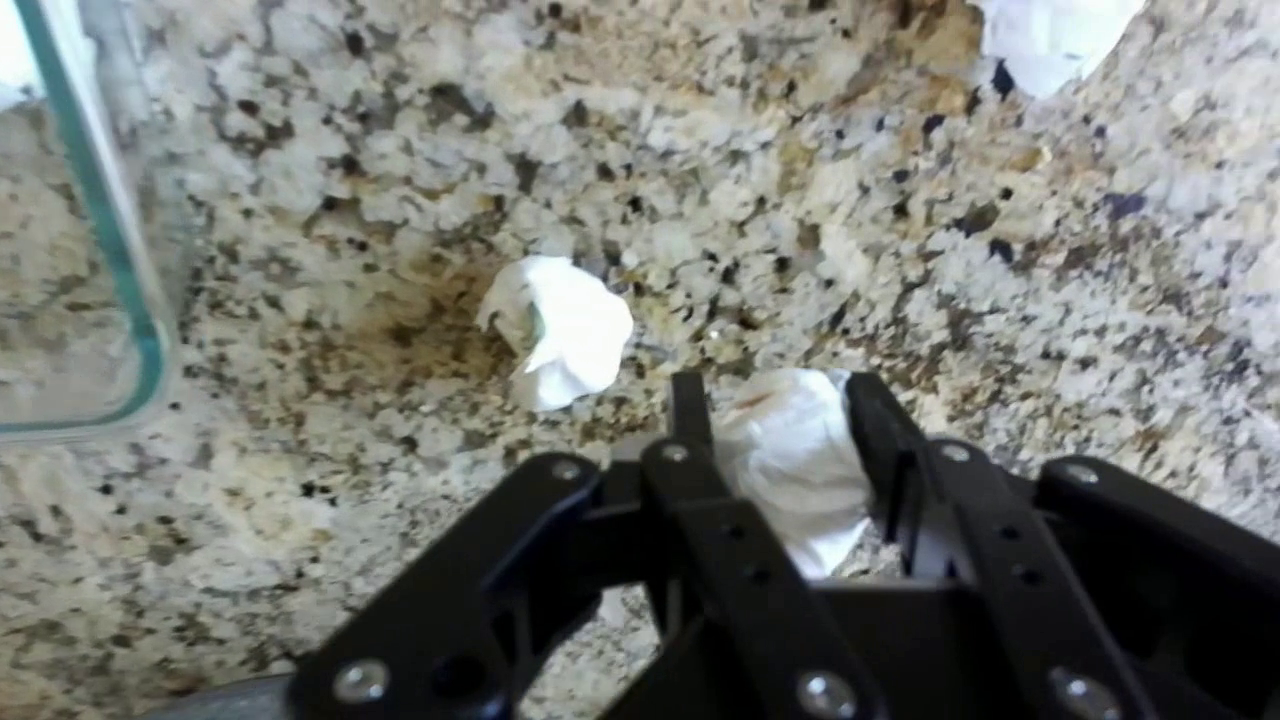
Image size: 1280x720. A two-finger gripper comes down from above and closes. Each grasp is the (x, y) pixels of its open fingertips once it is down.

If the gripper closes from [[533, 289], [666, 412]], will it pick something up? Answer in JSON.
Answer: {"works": false, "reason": "finger_hits_object"}

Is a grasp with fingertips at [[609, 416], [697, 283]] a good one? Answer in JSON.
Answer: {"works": false, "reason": "slips"}

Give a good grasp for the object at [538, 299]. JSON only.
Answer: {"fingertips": [[454, 258], [639, 380]]}

